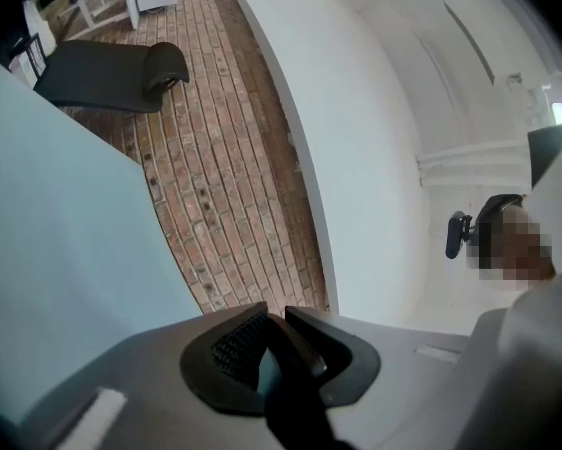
[request] Estimate how far from the lens the surface at (411, 177) is. Report lengths in millimeters. Just the number.
[reply] 1007
[request] So how much further back is the surface at (294, 181) than the surface at (155, 144), then in millimeters? Just the number.
[reply] 272
[request] Which is the more faraway one, the surface at (331, 291) or the surface at (232, 141)?
[reply] surface at (331, 291)
[request] What is the distance between the camera and the surface at (375, 172) in millimeters? Just the number.
[reply] 773
[request] From the camera, how far is the surface at (246, 283) in millimeters? Just the number.
[reply] 682
[request] Tell me the distance between the surface at (232, 141) and the surface at (246, 283). Report lengths in millimeters. Just the number.
[reply] 658
